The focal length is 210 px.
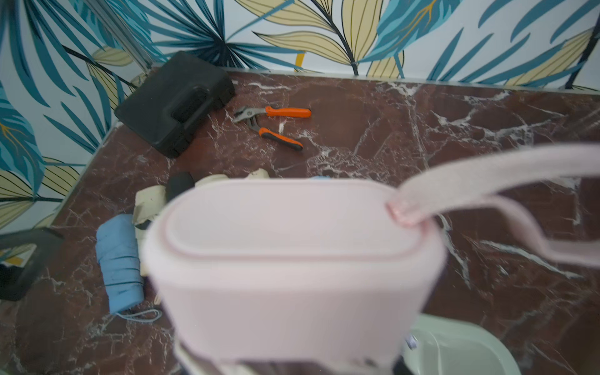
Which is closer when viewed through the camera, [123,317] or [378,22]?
[123,317]

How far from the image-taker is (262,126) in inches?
19.83

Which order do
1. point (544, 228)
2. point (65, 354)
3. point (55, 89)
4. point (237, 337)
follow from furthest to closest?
point (55, 89) → point (65, 354) → point (544, 228) → point (237, 337)

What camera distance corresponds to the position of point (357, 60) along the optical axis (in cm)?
51.6

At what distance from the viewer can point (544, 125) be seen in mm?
409

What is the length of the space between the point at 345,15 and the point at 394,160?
30.2 cm

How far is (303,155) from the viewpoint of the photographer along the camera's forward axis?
45.6 centimetres

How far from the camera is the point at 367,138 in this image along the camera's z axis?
452mm

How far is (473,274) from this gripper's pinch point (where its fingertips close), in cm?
37.4

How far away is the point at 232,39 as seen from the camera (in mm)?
551

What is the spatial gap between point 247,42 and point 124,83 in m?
0.425

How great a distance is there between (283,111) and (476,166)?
1.553 ft

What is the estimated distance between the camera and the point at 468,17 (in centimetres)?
39.5

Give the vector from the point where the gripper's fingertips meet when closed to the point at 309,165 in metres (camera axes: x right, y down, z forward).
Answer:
(0.031, -0.088, 0.349)

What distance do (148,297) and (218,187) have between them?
1.469 ft

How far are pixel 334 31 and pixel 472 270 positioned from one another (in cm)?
50.8

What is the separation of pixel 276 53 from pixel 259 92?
10.5 cm

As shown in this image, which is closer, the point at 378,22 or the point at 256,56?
the point at 378,22

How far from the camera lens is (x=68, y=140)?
549 mm

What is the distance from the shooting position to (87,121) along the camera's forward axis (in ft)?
1.900

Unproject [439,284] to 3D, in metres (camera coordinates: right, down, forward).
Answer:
(0.227, 0.146, 0.330)

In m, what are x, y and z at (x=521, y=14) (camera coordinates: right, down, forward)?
(0.402, -0.280, 0.372)

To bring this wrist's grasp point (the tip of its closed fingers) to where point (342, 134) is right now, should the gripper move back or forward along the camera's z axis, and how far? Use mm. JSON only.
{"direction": "forward", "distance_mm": 369}

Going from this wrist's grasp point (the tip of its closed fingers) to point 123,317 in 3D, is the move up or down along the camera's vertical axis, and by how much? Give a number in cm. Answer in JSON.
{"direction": "down", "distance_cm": 16.5}

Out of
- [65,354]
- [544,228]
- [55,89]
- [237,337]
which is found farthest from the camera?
[55,89]

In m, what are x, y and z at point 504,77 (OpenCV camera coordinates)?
(0.462, -0.221, 0.462)

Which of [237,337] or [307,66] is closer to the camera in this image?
[237,337]
